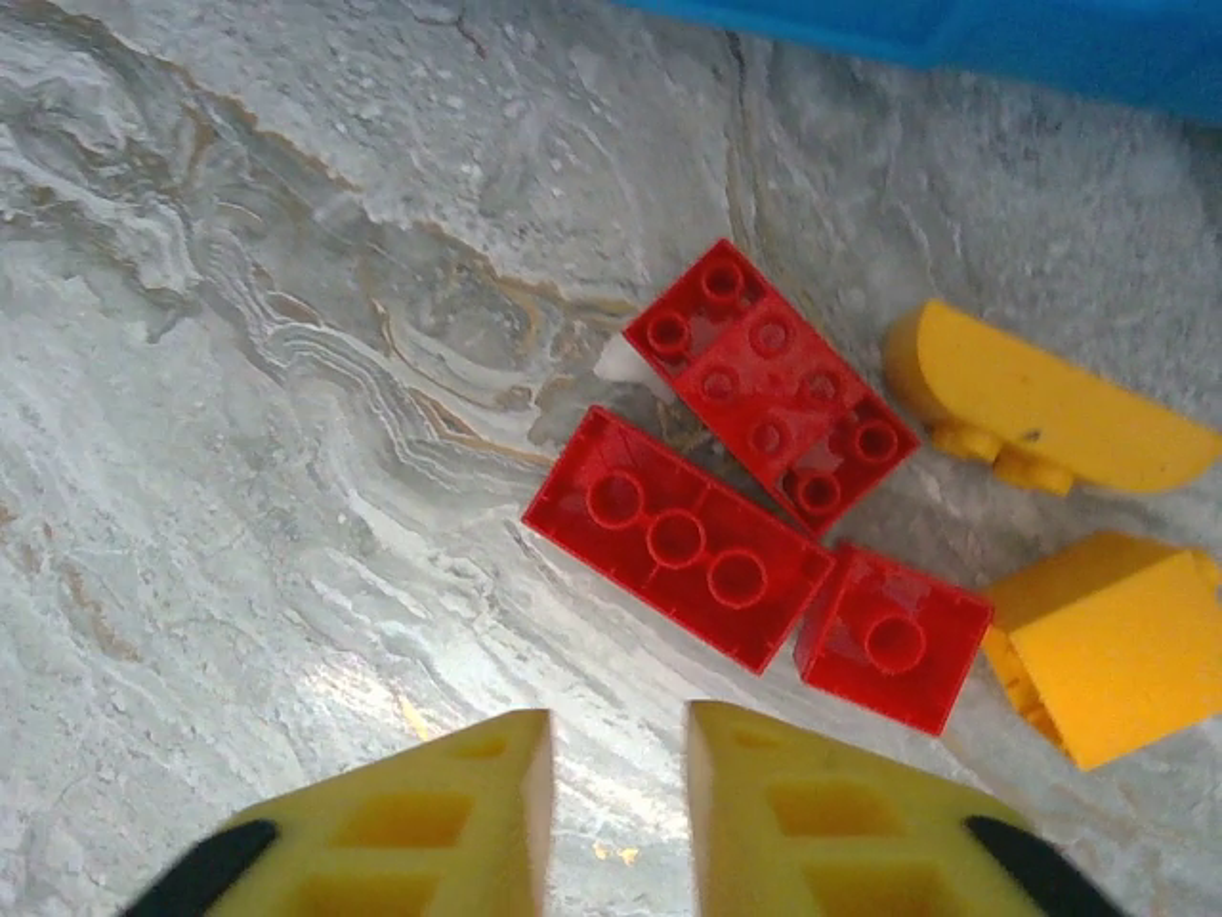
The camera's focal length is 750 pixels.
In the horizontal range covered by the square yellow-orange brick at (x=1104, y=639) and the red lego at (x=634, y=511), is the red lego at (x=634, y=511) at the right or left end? left
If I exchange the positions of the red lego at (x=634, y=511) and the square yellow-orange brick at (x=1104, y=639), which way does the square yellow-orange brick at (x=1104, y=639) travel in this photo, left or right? left
